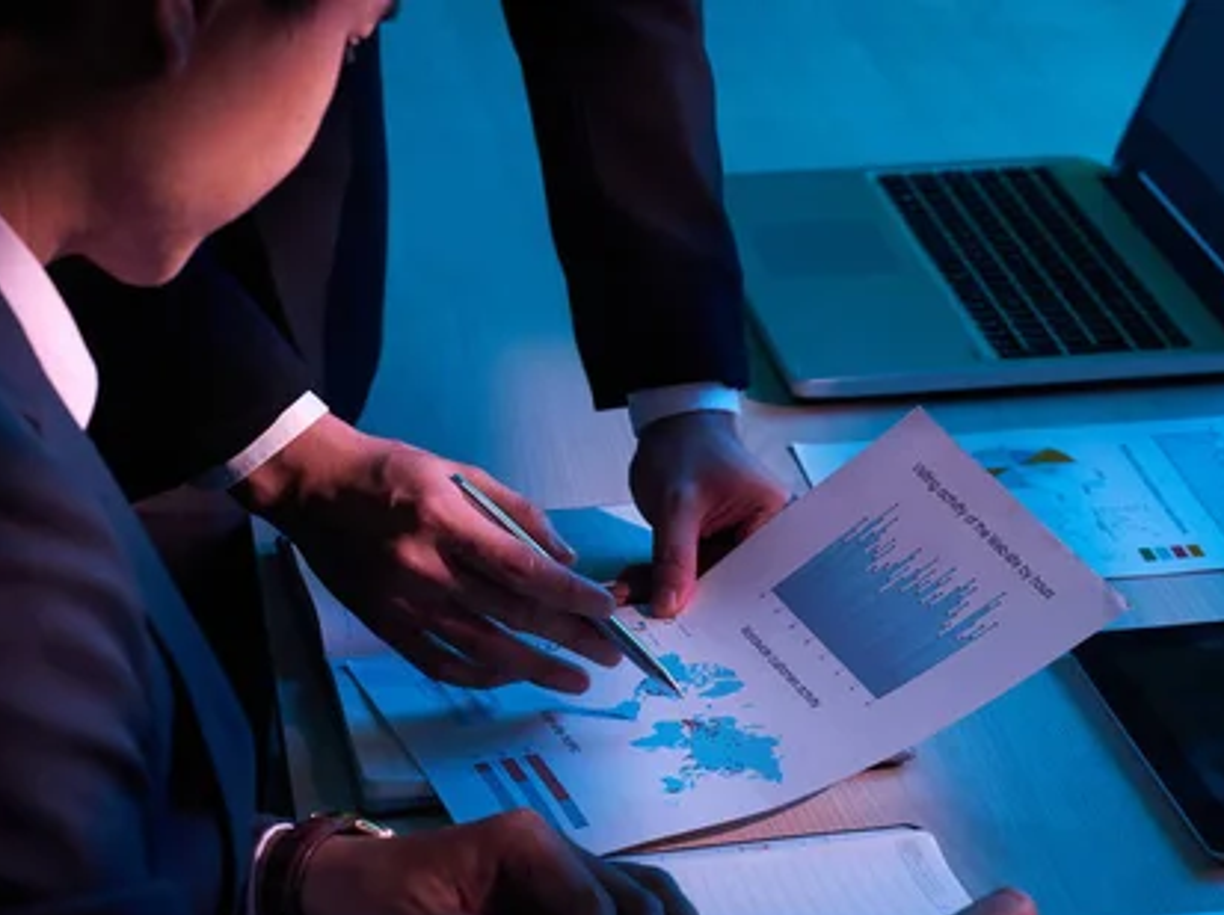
Compared with the paper document near <783, 661>, is the surface at <1160, 333> closer to the camera?
nope
From this vantage point, how far off is the silver pen near <600, 623>? Roughly is fine.
1.4 m
nearer the camera? the surface at <940, 265> or the surface at <976, 42>
the surface at <940, 265>
Estimate the distance between the camera and the laptop keyboard. Roughly is fine.
1.8 m
depth of the surface at <1071, 353>
Roughly is fine.
1.7 m
